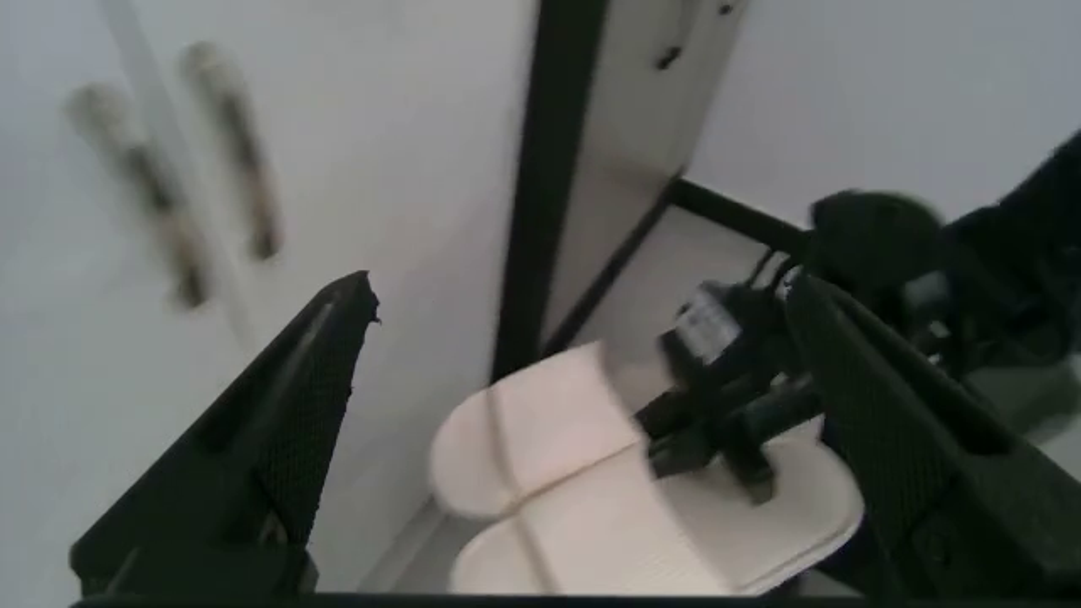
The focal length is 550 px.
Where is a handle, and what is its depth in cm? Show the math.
Position in the image: (215, 76)
Edges: (203, 43), (276, 251)
Apparent span = sqrt((276 - 203)^2 + (251 - 43)^2) = 220 px
True span: about 10.9 cm
Depth = focal length * true span / apparent span = 550 * 10.9 / 220 = 27.2 cm
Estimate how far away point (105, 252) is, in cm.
22.6
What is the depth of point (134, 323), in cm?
24.6
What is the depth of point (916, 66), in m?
1.261
